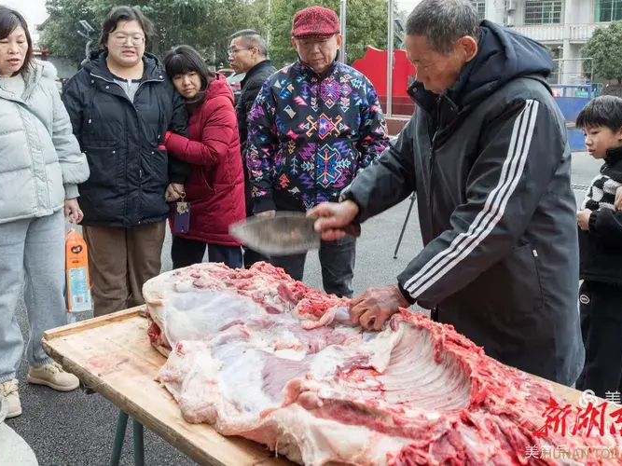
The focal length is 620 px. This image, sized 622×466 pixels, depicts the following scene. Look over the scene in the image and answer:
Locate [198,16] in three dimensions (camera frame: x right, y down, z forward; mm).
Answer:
(-5346, -10267, 29413)

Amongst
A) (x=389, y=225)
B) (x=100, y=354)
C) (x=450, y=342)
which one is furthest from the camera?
(x=389, y=225)

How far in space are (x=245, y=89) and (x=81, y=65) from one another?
1.50m

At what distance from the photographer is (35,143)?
11.9ft

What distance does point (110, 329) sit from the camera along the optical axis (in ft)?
9.16

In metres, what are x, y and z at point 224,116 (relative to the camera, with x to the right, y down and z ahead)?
(-0.63, -0.85, 4.51)

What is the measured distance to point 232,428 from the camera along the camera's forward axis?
74.5 inches

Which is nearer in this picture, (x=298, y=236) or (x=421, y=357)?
(x=421, y=357)

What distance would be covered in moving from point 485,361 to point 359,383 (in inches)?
16.4

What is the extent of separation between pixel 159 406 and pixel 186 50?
10.1 feet

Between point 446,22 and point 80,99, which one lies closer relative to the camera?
point 446,22

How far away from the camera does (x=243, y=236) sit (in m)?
2.76

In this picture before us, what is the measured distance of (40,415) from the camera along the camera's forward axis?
3.77 m

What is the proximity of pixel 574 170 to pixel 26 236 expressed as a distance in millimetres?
10480

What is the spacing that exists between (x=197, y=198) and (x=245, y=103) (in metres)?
1.19

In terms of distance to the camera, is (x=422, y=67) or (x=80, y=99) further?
(x=80, y=99)

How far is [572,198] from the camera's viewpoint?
2.33 meters

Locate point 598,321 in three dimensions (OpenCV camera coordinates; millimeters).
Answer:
(1543, 474, 3382)

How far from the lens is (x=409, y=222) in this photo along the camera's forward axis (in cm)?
886

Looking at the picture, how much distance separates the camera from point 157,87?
168 inches

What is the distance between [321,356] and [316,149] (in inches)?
88.6

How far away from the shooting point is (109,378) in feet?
7.47

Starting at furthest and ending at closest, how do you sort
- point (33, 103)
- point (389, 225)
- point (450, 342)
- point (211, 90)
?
1. point (389, 225)
2. point (211, 90)
3. point (33, 103)
4. point (450, 342)
